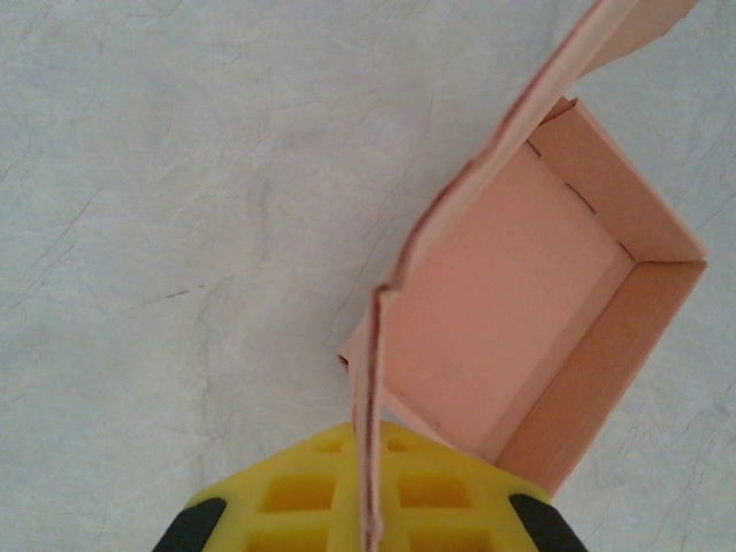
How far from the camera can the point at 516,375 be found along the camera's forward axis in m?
0.230

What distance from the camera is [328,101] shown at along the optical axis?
0.237m

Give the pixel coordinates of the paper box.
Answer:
(542,298)

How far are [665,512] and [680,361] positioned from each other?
0.081 m

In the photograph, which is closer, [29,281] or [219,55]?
[29,281]

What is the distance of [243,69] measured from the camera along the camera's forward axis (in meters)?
0.231

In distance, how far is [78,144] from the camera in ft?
0.696

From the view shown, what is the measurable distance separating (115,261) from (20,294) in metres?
0.042

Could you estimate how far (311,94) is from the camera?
0.236 m

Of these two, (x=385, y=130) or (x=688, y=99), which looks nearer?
(x=385, y=130)

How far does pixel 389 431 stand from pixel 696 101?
0.318 metres

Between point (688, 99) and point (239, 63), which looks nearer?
point (239, 63)

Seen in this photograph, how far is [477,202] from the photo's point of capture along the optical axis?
0.233 meters

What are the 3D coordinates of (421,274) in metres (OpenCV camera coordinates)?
(0.030, -0.002, 0.224)

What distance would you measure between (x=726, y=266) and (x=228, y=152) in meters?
0.294

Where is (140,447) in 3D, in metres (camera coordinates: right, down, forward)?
(-0.098, 0.076, 0.199)

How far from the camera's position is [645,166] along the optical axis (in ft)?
0.876

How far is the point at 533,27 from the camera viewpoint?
26.7 centimetres
